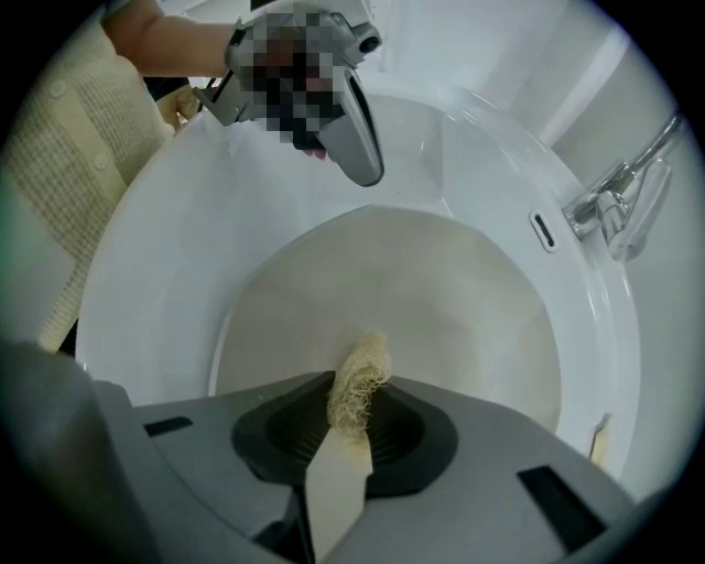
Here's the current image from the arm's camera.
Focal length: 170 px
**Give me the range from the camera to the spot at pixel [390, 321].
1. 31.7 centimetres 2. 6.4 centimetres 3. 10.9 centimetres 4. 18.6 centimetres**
4

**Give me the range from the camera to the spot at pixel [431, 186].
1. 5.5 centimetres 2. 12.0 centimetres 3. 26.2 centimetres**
3

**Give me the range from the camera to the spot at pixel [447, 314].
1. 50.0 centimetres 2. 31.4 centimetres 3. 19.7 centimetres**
3

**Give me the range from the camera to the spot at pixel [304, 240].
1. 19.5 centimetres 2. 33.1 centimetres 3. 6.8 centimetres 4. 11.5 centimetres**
4

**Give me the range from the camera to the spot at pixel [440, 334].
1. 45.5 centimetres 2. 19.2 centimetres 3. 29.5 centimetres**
2

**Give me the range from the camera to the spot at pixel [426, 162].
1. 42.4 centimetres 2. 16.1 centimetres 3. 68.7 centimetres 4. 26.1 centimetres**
4

